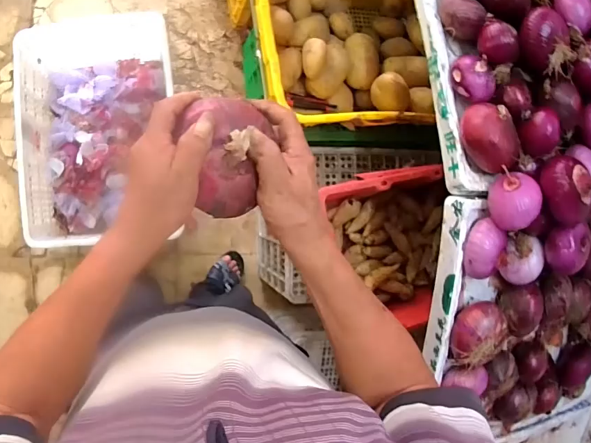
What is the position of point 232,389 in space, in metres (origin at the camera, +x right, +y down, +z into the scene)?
(-0.041, 0.122, 0.292)

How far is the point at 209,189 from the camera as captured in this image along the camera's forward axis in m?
0.395

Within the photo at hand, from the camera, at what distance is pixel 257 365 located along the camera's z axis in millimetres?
352

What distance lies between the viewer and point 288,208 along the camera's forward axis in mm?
384

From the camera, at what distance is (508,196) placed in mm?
573

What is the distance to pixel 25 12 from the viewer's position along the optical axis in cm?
113.6

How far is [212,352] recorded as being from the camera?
342mm

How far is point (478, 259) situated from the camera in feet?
2.033

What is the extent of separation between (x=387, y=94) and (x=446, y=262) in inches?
18.16

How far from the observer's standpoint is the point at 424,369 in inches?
17.11

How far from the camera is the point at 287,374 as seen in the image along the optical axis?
0.369 m

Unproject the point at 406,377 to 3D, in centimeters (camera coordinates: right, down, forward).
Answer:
(12.9, 15.9, 42.5)

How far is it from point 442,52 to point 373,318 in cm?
46.3

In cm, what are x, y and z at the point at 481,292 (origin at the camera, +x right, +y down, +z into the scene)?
(34.2, 11.7, 70.3)
